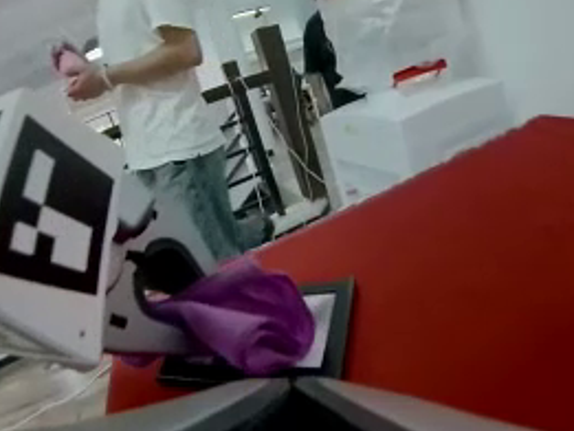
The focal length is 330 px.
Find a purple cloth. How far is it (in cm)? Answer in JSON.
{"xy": [247, 315], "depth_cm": 19.6}
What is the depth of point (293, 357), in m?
0.205
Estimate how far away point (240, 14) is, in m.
3.933
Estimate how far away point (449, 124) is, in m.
0.528
